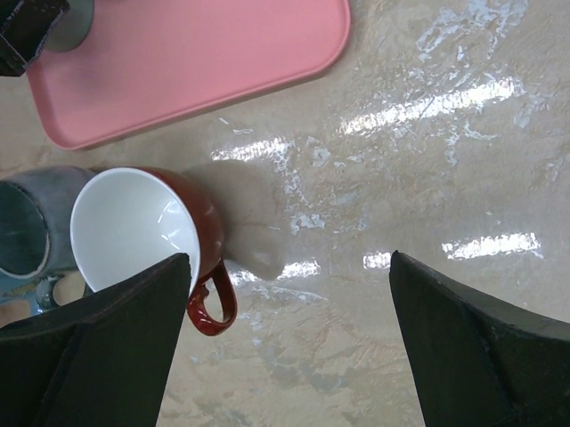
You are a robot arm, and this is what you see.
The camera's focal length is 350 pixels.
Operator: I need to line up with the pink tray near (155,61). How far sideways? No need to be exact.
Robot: Left: 12 cm
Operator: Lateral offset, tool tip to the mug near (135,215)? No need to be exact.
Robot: Left: 13 cm
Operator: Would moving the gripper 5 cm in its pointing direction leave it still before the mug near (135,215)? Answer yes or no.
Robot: Yes
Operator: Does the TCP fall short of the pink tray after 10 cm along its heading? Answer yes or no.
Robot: Yes
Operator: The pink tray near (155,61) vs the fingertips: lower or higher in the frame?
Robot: Higher
